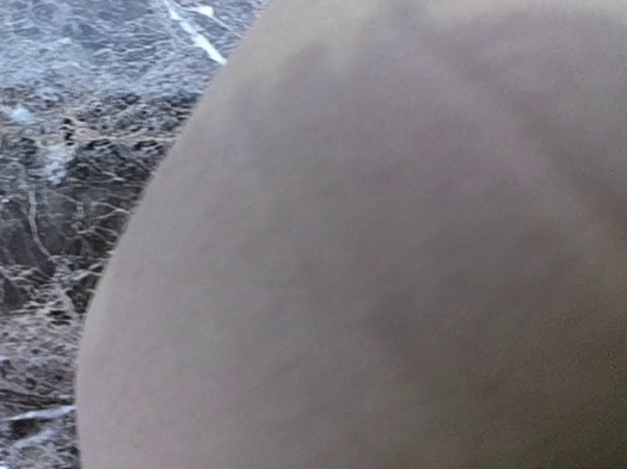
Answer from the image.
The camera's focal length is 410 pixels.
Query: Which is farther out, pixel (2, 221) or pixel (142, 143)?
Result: pixel (142, 143)
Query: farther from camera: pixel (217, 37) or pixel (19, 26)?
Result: pixel (217, 37)
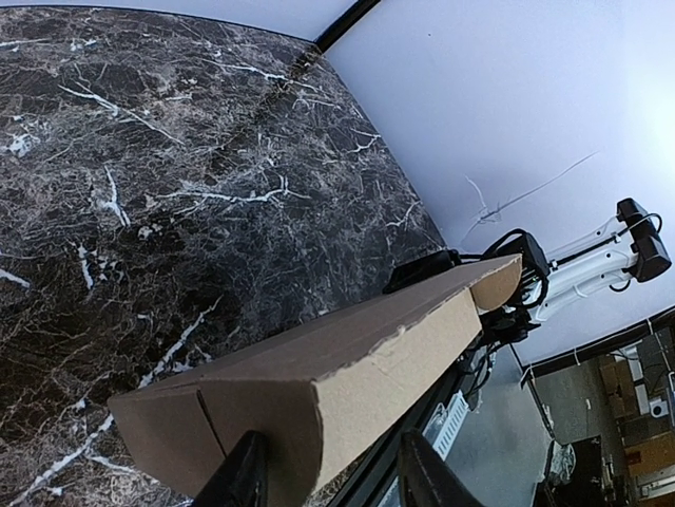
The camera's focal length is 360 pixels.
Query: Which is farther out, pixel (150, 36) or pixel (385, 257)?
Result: pixel (385, 257)
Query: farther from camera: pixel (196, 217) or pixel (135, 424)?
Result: pixel (196, 217)
